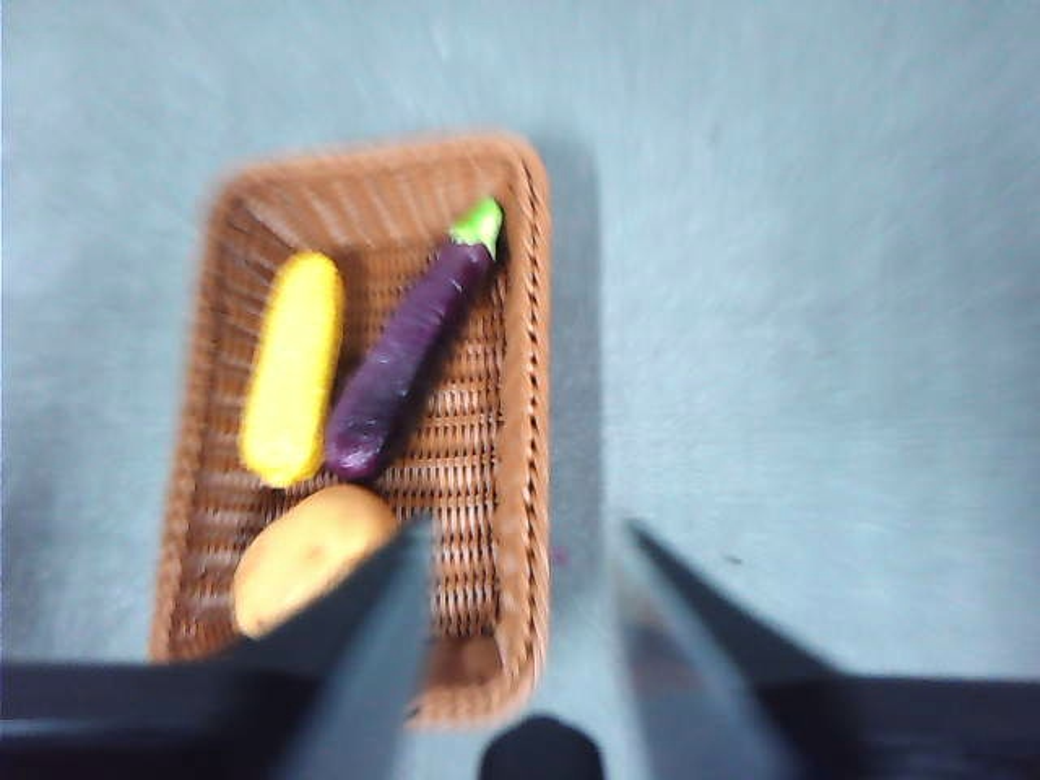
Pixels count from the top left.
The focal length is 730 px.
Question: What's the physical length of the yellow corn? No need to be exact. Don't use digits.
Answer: Thirteen centimetres.

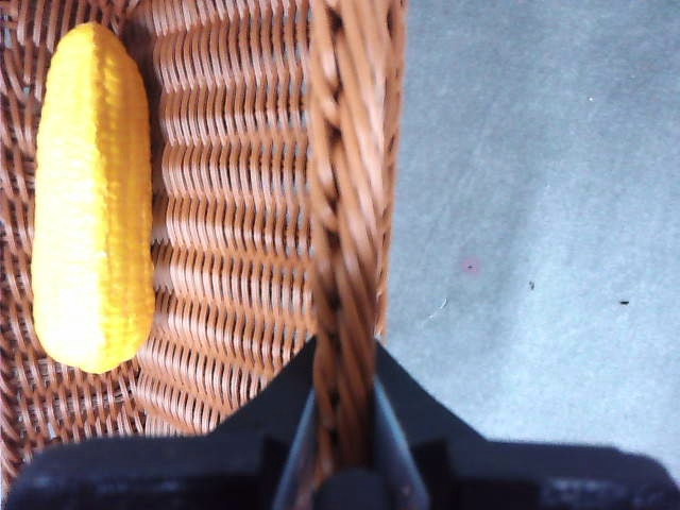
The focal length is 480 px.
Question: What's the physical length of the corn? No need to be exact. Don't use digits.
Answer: Fourteen centimetres.

